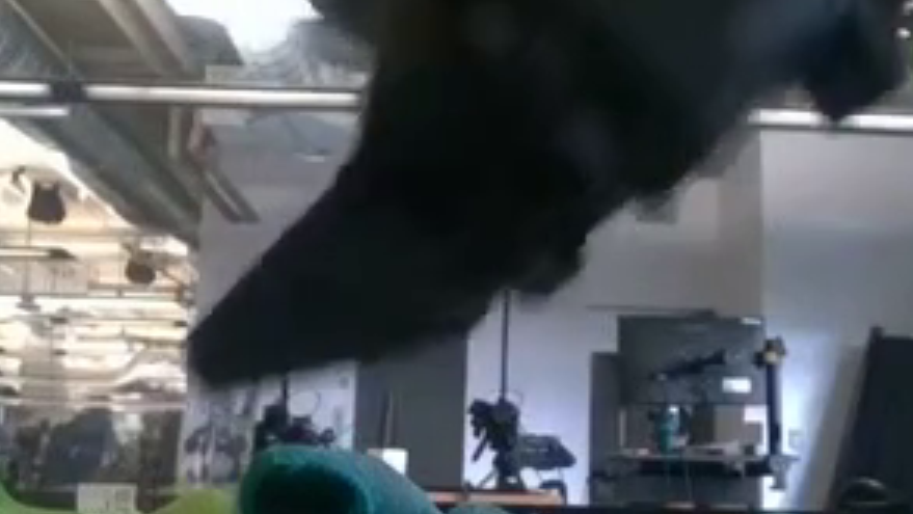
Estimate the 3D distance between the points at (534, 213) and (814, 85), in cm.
14.5
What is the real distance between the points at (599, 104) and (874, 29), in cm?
15.2
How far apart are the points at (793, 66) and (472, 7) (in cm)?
9.7
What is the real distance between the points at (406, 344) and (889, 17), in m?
0.172
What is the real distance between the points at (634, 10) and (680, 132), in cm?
2.3
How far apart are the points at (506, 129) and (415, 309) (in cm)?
4.4
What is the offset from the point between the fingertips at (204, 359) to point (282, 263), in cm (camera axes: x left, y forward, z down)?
-2.2, -1.7, -2.1
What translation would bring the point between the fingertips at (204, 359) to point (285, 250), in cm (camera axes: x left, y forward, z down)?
-2.3, -1.7, -2.4
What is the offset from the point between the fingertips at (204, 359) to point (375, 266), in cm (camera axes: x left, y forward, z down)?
-4.2, -1.4, -2.1
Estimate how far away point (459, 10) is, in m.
0.252
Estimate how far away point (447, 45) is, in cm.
26.9
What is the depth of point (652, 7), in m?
0.182
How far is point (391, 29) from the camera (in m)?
0.278
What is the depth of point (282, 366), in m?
0.262
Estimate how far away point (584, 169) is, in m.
0.222
